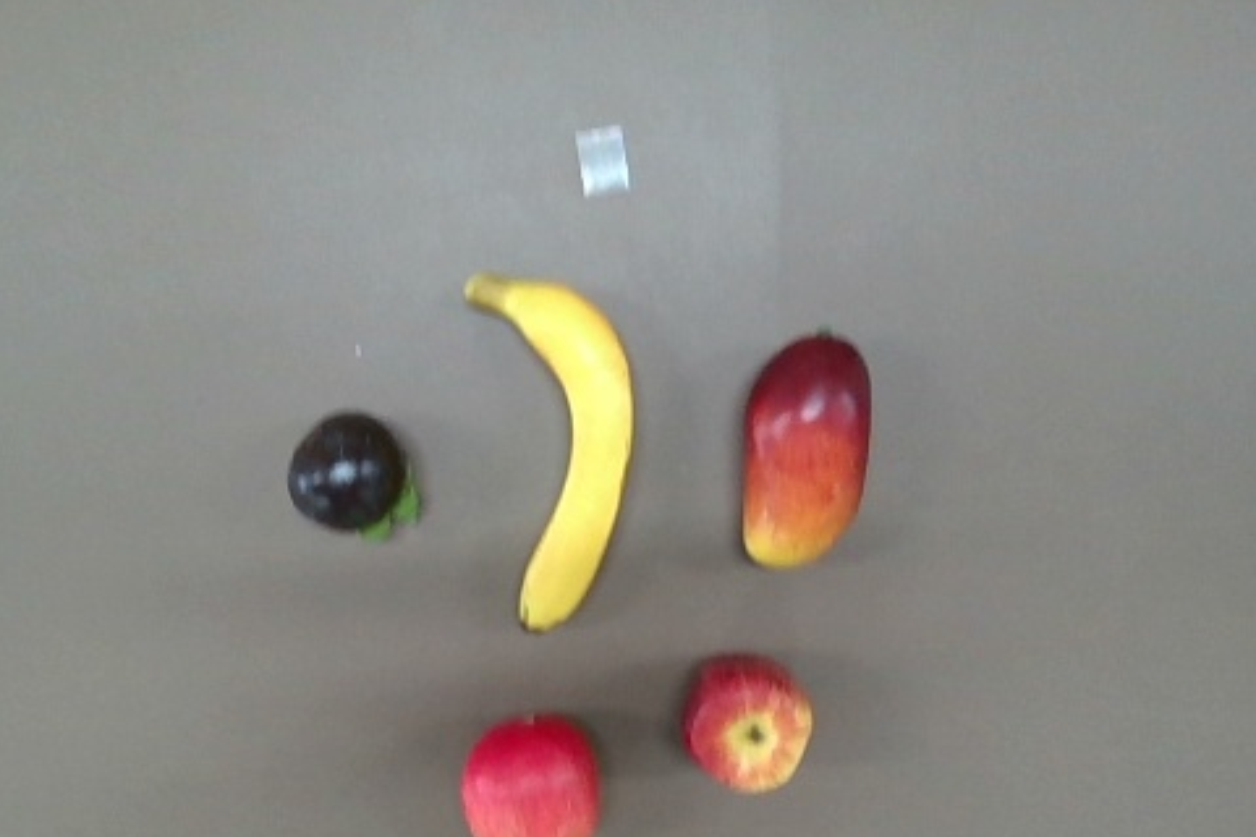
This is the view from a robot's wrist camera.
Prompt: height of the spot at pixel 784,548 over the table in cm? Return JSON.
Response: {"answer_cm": 4.2}

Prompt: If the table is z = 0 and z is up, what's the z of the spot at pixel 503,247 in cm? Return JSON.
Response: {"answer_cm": 0.0}

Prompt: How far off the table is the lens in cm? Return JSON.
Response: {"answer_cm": 55.2}

